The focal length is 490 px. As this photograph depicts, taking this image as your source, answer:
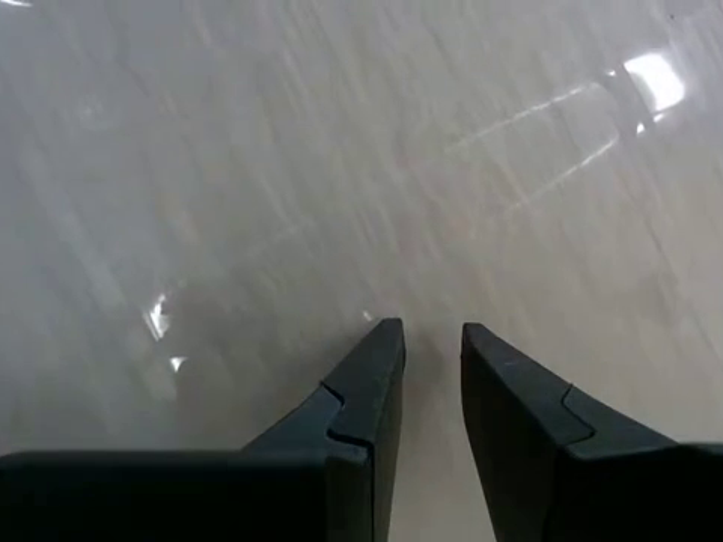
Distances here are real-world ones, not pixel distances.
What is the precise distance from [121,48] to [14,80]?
21mm

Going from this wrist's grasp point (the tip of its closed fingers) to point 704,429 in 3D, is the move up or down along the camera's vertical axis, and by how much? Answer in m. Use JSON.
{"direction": "down", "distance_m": 0.025}

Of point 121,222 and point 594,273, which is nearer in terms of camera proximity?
point 121,222

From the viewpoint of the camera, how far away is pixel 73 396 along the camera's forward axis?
0.096 metres

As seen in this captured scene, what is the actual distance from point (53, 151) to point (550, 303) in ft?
0.374

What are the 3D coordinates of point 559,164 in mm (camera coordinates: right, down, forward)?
(52, -28, 124)

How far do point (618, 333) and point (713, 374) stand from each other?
0.033 m

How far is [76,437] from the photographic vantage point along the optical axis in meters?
0.095

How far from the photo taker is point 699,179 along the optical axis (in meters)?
0.133

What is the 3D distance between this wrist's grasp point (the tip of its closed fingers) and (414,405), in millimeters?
13

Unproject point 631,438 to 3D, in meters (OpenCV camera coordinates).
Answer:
(0.034, 0.021, 0.058)

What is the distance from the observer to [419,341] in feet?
0.363

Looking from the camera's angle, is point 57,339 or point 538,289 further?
point 538,289

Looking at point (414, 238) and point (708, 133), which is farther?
point (708, 133)

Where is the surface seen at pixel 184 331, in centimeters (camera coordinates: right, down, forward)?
(-3.6, 1.2, 10.1)

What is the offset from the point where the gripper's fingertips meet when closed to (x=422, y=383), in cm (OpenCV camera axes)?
(-0.4, 0.7, 0.2)

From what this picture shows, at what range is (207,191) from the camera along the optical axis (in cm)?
10.5

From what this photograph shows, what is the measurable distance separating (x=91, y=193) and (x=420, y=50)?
3.18 inches

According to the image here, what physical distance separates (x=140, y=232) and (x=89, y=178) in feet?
0.047

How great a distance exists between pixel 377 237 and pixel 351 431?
57 mm

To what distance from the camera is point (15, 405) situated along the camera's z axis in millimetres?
94

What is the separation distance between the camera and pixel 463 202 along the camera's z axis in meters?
0.117

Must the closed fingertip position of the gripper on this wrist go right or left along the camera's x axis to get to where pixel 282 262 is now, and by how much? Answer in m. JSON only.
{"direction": "left", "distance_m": 0.035}

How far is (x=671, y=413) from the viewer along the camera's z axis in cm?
12.3

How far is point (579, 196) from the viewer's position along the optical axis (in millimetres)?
124
